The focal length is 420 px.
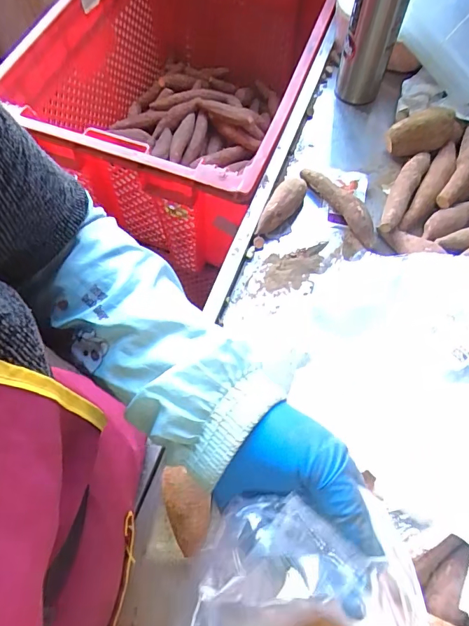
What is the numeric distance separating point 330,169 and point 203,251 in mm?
335

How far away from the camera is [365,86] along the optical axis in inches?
30.14

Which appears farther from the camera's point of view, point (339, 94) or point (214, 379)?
point (339, 94)

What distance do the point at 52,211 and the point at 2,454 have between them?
0.137 metres

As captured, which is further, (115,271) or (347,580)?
(115,271)

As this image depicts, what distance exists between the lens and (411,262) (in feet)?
1.734

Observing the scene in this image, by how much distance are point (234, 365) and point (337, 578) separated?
112mm

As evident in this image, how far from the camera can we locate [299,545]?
0.206m

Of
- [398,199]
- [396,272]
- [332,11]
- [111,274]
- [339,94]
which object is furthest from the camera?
[332,11]

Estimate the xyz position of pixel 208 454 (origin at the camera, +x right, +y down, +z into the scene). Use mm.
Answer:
(-14, 75, 224)

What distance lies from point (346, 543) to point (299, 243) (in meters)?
0.440

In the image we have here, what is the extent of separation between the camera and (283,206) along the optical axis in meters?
0.592

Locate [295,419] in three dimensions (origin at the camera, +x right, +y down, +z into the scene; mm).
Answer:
(32, 56, 223)

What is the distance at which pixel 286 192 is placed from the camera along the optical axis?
595 millimetres

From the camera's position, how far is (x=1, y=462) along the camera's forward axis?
0.159 meters

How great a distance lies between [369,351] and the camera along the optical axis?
1.595 feet

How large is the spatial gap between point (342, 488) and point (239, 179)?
1.640 feet

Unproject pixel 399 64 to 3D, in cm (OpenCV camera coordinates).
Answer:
(29.5, -44.5, 75.6)

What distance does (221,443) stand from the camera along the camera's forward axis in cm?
22.1

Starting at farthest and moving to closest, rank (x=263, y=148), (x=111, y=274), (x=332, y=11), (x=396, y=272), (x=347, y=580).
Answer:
(x=332, y=11) → (x=263, y=148) → (x=396, y=272) → (x=111, y=274) → (x=347, y=580)

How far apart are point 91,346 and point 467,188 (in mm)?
576

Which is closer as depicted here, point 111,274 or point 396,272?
point 111,274

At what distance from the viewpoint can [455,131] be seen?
2.156 feet
